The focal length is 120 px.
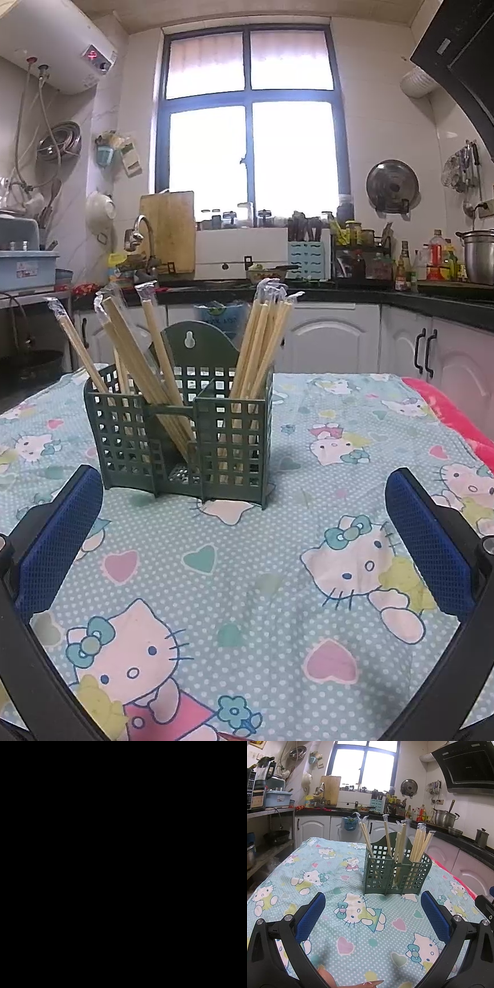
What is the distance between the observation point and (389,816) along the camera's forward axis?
5.113 feet

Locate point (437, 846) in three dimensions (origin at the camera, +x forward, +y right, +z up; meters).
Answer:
(0.755, 0.491, 0.130)

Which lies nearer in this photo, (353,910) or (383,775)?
(353,910)

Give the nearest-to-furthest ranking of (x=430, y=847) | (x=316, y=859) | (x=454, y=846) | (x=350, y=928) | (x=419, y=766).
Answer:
(x=350, y=928), (x=316, y=859), (x=454, y=846), (x=430, y=847), (x=419, y=766)

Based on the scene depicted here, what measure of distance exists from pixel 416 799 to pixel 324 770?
153.0 cm

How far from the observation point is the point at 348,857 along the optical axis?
0.494 meters

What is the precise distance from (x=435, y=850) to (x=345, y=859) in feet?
2.196

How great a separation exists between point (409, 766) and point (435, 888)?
2.050 metres

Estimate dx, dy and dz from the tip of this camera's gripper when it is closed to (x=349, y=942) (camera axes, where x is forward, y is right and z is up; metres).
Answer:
(0.039, -0.037, -0.106)

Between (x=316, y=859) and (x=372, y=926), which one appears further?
(x=316, y=859)

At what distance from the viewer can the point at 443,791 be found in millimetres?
1158

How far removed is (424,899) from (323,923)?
0.192 meters

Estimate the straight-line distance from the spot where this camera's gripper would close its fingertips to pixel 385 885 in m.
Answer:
0.177

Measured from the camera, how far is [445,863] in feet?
2.193

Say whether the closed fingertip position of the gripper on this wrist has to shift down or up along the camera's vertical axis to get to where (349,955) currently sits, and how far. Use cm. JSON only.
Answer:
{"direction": "down", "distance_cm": 11.7}

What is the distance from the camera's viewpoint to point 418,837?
1.069 ft

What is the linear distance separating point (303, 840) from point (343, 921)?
122.6cm

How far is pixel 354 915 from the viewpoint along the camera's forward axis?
23.3 centimetres

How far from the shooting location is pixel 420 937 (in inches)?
7.53

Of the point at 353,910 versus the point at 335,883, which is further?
the point at 335,883

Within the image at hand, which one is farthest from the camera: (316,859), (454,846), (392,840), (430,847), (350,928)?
(430,847)

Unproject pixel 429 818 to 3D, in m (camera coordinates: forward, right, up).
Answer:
(1.392, 0.812, 0.640)

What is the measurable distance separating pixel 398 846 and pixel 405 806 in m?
1.670

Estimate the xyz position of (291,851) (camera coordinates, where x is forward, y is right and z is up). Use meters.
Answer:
(1.119, -0.914, 0.149)

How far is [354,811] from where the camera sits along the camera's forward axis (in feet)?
4.671

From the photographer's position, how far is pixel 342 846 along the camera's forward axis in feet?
2.036

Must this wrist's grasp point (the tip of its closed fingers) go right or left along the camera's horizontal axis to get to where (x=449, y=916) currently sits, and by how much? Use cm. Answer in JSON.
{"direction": "right", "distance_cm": 5.9}
